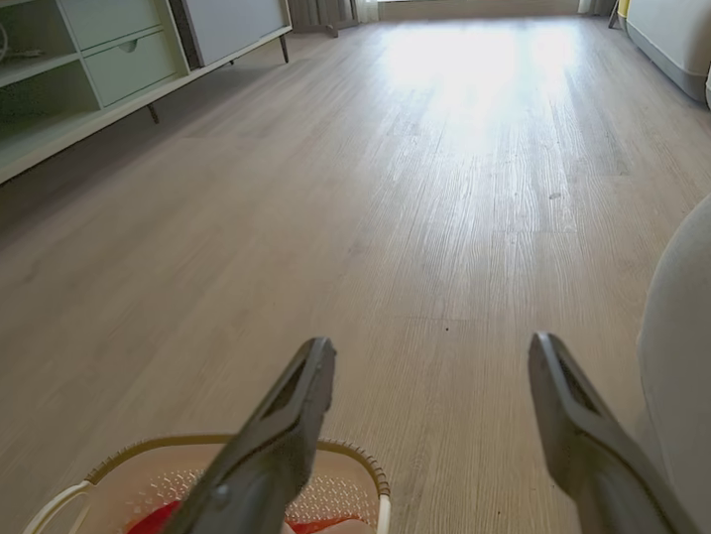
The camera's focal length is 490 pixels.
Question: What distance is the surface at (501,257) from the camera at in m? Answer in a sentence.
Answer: The depth at the surface at (501,257) is 0.950 m.

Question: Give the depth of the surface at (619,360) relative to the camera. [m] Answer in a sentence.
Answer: The surface at (619,360) lies at roughly 0.685 m from the camera.

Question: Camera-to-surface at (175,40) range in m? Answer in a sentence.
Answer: The distance from the camera to the surface at (175,40) is 1.781 m.

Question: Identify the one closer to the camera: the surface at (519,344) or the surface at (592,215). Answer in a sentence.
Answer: Measured from the camera, the closer of the surface at (519,344) and the surface at (592,215) is the surface at (519,344).

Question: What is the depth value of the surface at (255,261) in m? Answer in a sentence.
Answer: Seen from the camera, the surface at (255,261) lies at a depth of 1.080 m.

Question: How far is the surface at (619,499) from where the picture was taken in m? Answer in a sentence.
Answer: From the lens, the surface at (619,499) is about 0.068 m away.

